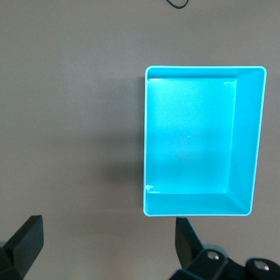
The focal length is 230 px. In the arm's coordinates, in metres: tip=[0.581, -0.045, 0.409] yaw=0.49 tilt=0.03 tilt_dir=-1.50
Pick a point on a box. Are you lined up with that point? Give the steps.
Box: pixel (245, 140)
Where the gripper would land: (122, 140)
Error right in the picture ≈ 0.280 m
Error up in the picture ≈ 0.007 m
Picture right, in the arm's axes = (cos(yaw), sin(yaw)) = (cos(0.49), sin(0.49)) = (0.882, 0.471)
Picture up, in the arm's axes = (-sin(yaw), cos(yaw)) = (-0.471, 0.882)
Move = error right * picture right + error up * picture up = 0.280 * (0.882, 0.471) + 0.007 * (-0.471, 0.882) = (0.244, 0.138) m
Goal = tip + move = (0.581, -0.045) + (0.244, 0.138) = (0.825, 0.093) m
Length of the move = sqrt(0.244^2 + 0.138^2) = 0.280 m
Lined up (within 0.02 m)? 0.280 >= 0.02, so no
